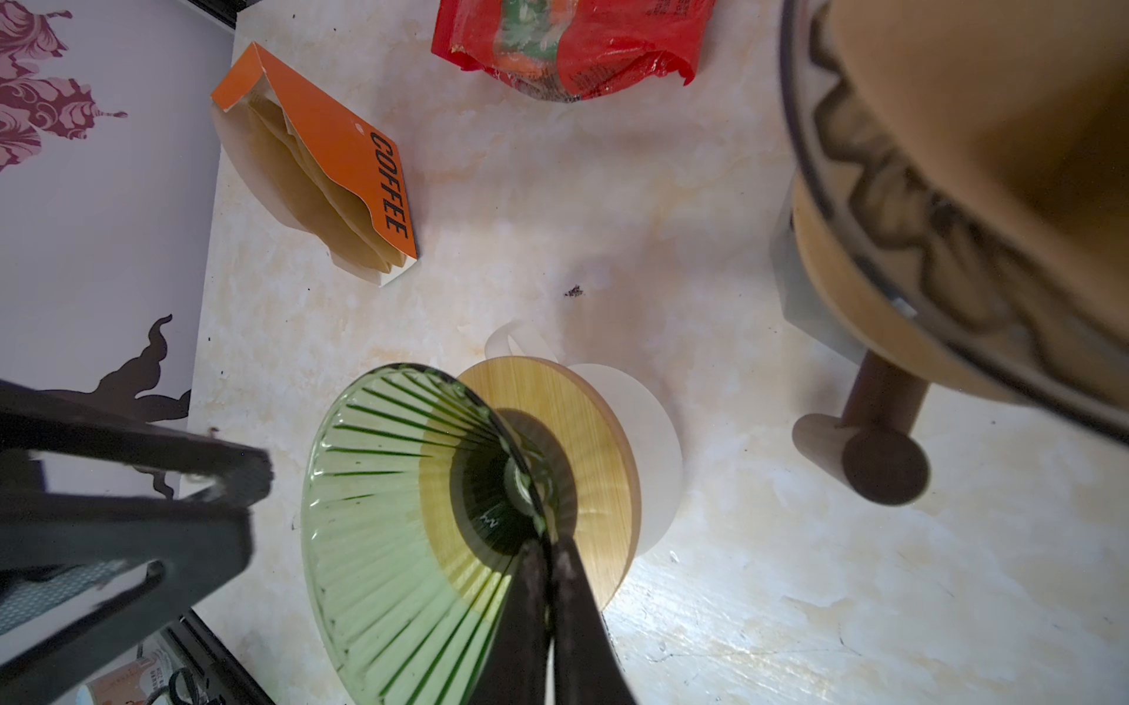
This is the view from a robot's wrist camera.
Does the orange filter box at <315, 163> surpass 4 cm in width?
Yes.
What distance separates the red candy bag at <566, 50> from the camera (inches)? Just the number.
8.6
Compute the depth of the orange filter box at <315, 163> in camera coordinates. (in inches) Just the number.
10.6
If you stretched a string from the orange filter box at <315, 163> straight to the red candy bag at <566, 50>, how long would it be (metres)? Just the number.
0.180
